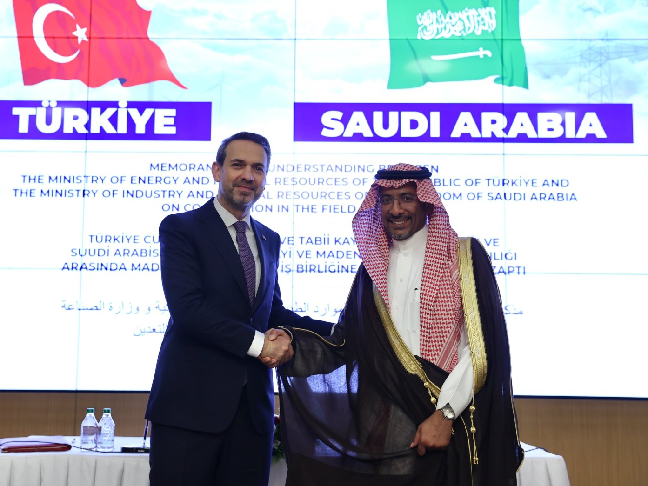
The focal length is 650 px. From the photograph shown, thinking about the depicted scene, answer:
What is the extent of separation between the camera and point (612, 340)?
3.67 meters

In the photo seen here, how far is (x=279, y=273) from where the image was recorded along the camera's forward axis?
379 centimetres

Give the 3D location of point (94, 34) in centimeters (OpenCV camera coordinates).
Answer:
(-139, -126, 392)

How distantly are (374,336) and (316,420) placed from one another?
0.36 m

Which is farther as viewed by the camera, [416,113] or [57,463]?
[416,113]

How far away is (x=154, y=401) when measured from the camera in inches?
90.4

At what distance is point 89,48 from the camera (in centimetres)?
391

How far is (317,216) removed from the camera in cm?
379

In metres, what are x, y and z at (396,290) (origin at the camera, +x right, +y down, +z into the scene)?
(0.27, 0.18, 2.41)

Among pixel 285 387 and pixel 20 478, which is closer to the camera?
pixel 285 387

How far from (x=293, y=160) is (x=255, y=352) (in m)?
1.77

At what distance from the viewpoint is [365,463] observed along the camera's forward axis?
2157 millimetres

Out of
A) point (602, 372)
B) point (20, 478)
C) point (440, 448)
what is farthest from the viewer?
point (602, 372)

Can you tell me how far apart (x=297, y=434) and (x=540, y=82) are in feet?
8.66

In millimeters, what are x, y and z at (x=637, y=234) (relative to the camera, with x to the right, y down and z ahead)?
(1806, -51, 3713)

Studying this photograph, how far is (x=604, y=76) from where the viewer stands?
12.5ft

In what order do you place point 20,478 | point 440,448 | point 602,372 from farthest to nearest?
1. point 602,372
2. point 20,478
3. point 440,448

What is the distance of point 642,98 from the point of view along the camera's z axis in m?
3.79

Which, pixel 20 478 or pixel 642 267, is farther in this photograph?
pixel 642 267

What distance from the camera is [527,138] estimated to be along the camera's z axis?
12.5 ft

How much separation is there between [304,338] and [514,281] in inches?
69.0

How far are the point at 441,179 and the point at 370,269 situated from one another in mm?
1532

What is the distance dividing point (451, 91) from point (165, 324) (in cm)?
216
